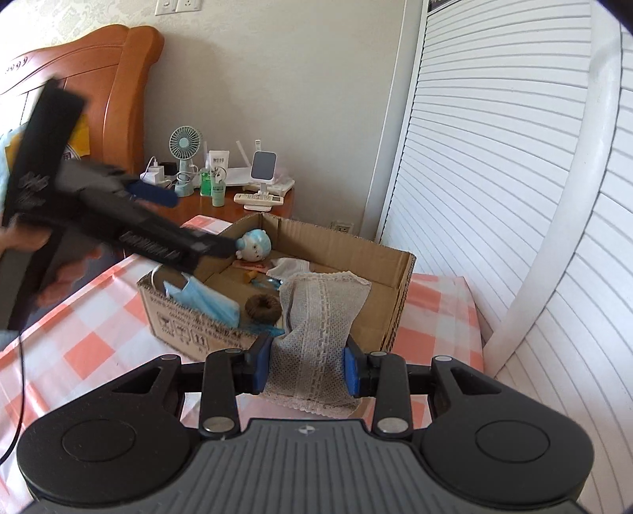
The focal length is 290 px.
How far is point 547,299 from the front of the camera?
0.253 m

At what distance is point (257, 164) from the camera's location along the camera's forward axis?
761 millimetres

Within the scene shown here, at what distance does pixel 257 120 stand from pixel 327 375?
968mm

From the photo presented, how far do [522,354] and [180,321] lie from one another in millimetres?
395

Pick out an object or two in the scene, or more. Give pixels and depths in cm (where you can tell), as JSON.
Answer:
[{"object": "cardboard box", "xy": [400, 284]}, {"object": "grey lace pouch", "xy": [319, 327]}, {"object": "checked tablecloth", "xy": [94, 339], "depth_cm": 29.0}, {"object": "blue face mask", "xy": [206, 304], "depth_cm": 26.8}]

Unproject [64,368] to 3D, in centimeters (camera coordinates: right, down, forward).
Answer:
(-28.2, 11.3, 24.3)

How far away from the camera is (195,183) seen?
85.0 centimetres

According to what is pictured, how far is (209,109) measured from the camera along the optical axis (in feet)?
2.821

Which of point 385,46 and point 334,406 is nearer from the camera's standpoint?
point 334,406

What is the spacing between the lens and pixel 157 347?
0.996 ft

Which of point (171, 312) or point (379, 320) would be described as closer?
point (171, 312)

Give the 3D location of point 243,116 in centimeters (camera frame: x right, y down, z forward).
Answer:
(-21.2, -52.5, 88.4)

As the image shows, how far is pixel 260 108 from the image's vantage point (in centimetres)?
87.1

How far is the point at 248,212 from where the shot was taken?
768 millimetres

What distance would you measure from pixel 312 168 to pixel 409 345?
79.8 centimetres

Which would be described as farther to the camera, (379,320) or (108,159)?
(108,159)

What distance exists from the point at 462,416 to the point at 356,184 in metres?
1.039

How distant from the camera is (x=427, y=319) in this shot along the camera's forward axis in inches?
15.44
